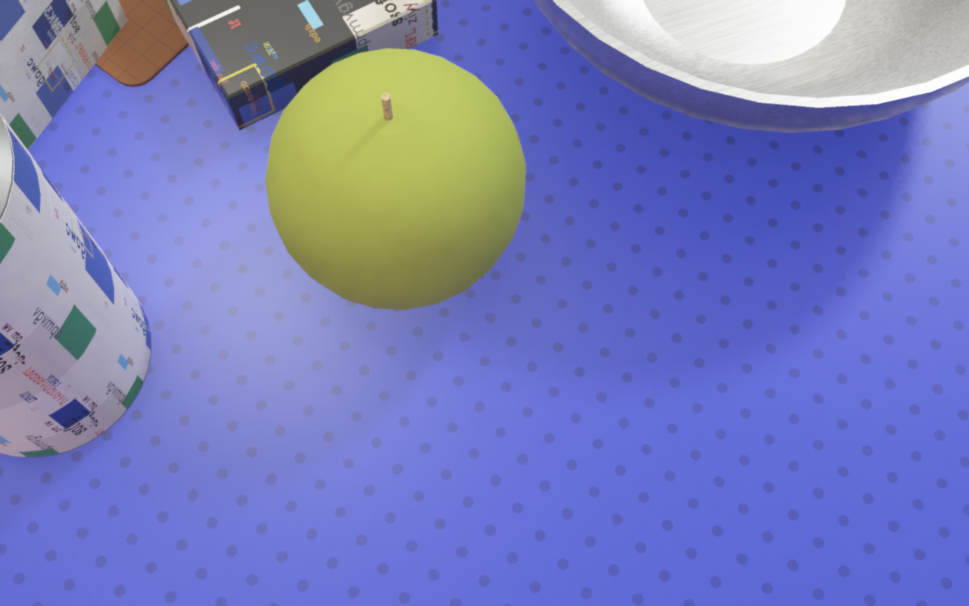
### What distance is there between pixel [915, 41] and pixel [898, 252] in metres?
0.076

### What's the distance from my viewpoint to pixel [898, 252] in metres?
0.368

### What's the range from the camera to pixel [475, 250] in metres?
0.314

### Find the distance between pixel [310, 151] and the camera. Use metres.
0.304

